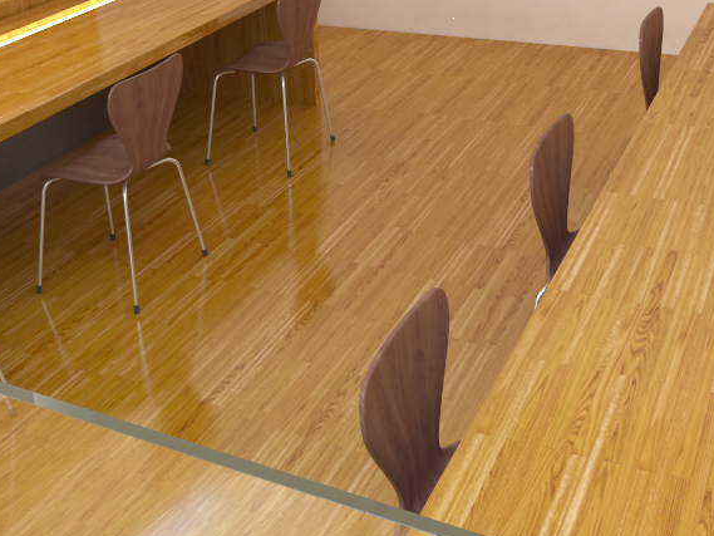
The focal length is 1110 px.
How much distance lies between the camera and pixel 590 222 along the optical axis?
7.79 ft

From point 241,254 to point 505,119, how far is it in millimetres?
1602

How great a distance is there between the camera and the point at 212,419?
9.20ft

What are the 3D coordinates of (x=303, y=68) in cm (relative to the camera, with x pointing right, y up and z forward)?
(-24, 88, 491)

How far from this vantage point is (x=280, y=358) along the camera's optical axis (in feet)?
10.0

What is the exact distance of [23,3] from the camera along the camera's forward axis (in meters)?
4.20

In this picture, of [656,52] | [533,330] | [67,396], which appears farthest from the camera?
[656,52]

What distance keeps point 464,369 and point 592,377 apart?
1160 mm

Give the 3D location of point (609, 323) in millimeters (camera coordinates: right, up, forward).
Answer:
(448, -98, 1997)

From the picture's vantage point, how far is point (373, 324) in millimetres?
3219

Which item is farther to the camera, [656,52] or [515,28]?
[515,28]

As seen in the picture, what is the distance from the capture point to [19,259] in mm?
3645

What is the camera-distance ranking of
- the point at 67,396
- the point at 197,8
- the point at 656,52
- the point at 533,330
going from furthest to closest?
the point at 197,8
the point at 656,52
the point at 67,396
the point at 533,330

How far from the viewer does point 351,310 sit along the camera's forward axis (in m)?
3.29

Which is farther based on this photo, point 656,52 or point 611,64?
point 611,64

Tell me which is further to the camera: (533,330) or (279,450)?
(279,450)

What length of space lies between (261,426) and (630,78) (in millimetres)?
3142

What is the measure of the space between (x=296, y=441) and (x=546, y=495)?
1220 mm

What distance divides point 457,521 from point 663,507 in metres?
0.28

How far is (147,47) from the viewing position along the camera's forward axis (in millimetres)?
3688

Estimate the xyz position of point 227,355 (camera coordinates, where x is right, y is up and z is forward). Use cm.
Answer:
(-36, -24, 308)

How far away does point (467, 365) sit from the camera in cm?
301

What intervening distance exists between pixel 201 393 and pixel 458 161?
1794 millimetres
